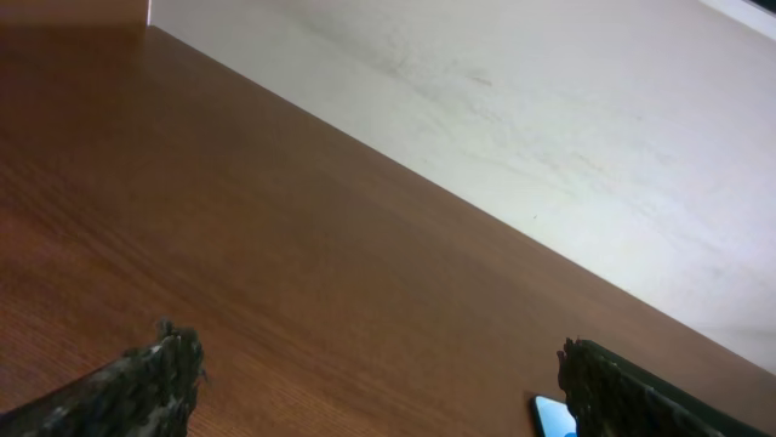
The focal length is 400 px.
<question>How far off is the phone at [559, 419] from whoever took this picture? (Unit: centimeters)</question>
<answer>Somewhere near 33.9 centimeters.</answer>
<question>Gripper needs to face the phone at [559, 419]. What's the shift across and up/down? (Unit: centimeters)</question>
<answer>Roughly 14.8 centimeters to the right and 23.2 centimeters down.</answer>
